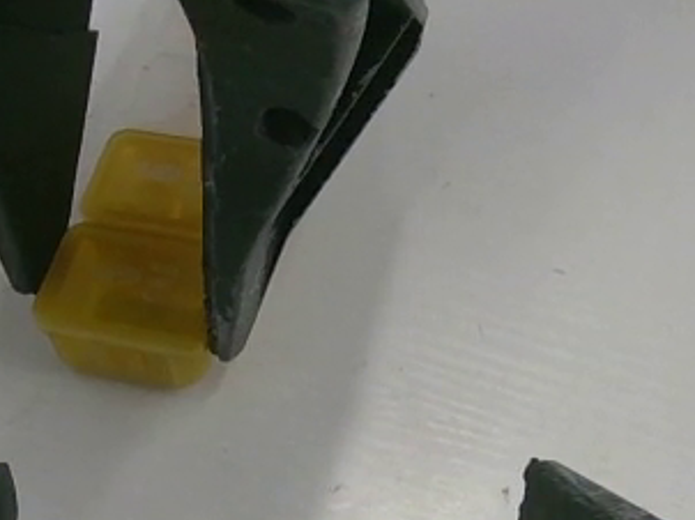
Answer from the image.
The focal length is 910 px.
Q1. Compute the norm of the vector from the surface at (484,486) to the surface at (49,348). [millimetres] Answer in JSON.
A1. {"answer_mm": 106}

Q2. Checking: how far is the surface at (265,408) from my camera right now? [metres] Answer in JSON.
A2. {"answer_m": 0.203}

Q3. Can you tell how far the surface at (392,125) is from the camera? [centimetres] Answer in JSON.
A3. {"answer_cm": 25.5}

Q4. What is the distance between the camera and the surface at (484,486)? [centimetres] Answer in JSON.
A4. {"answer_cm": 19.4}

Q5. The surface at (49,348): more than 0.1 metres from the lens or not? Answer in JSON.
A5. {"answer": true}

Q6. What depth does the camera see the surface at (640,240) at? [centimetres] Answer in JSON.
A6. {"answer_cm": 23.4}

